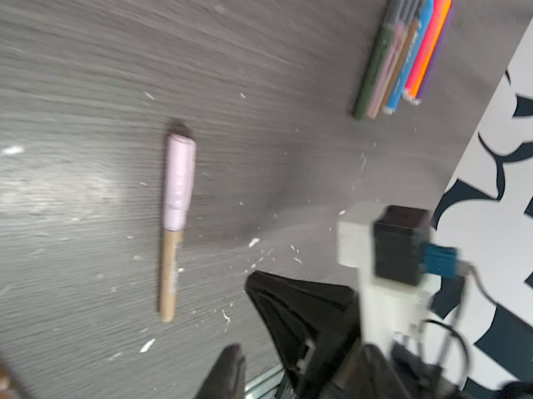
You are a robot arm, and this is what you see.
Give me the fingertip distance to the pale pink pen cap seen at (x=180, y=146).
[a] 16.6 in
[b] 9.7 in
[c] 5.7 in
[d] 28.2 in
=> c
